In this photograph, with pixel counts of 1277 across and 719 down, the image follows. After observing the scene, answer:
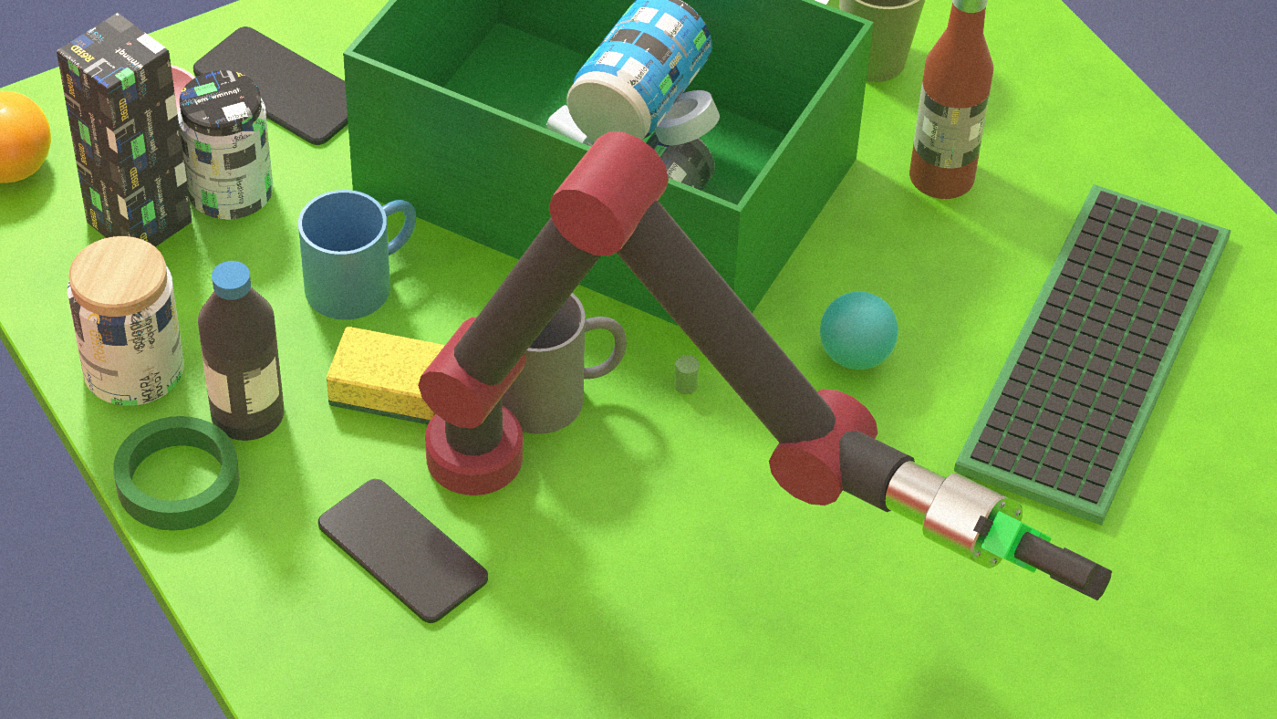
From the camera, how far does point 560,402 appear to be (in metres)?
2.339

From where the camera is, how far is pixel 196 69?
2.622m

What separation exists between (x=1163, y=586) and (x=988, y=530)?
0.286 m

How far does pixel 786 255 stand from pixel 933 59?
0.700ft

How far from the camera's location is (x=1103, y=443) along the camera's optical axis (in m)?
2.351

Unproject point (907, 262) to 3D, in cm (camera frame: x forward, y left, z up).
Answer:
(250.1, -23.8, 8.6)

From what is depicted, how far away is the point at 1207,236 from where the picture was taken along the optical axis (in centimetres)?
250.8

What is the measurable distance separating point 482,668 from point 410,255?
1.452 feet

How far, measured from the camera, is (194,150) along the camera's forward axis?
2446mm

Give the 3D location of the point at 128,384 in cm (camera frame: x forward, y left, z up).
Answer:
(234.1, 42.4, -2.1)

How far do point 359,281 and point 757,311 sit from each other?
34.7cm

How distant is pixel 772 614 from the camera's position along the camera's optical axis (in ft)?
7.382

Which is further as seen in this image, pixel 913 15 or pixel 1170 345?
pixel 913 15

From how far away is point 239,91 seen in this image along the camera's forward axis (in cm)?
244.6

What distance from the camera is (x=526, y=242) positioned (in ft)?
8.093

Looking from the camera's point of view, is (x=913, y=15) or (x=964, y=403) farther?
(x=913, y=15)

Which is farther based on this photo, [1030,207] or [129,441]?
[1030,207]
